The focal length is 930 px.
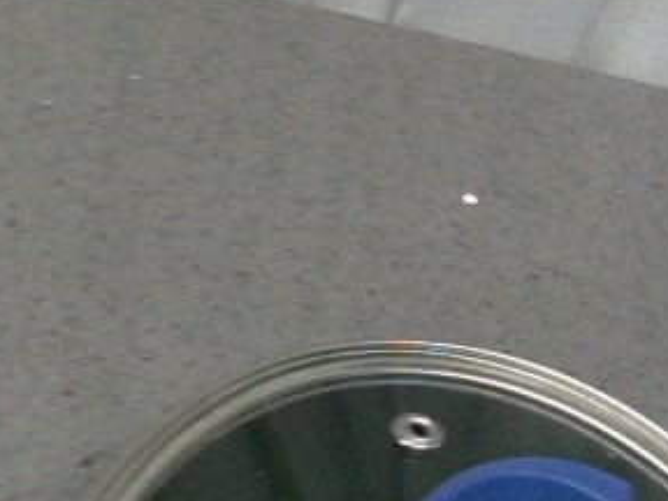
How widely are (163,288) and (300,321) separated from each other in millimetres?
50

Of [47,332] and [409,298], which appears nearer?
[47,332]

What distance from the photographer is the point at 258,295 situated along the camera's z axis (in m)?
0.335

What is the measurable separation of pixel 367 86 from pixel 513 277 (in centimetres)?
12.2

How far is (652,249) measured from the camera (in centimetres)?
40.7

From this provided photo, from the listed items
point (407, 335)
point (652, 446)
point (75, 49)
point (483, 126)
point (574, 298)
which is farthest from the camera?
point (483, 126)

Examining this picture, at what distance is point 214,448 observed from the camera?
188 millimetres

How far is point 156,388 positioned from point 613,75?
31.8cm

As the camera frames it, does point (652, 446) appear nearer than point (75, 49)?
Yes

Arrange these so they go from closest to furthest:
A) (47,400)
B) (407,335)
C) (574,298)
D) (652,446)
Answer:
(652,446)
(47,400)
(407,335)
(574,298)

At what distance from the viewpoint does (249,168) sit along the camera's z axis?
38.0 cm

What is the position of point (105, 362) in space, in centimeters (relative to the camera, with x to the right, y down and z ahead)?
(-7.4, 3.6, 29.8)

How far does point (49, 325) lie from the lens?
0.302 meters

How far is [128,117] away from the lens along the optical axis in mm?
383

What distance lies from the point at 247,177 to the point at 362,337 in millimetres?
87

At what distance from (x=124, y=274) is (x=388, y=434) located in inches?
5.73

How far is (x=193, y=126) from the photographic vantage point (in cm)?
38.9

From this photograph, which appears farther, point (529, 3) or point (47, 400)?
point (529, 3)

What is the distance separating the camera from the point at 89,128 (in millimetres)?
373

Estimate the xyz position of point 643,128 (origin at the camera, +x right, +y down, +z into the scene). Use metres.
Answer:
(0.153, -0.061, 0.469)

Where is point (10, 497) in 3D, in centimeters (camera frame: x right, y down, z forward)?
(-9.2, 7.0, 26.0)

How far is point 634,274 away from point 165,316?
197 mm

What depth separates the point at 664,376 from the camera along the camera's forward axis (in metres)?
0.357
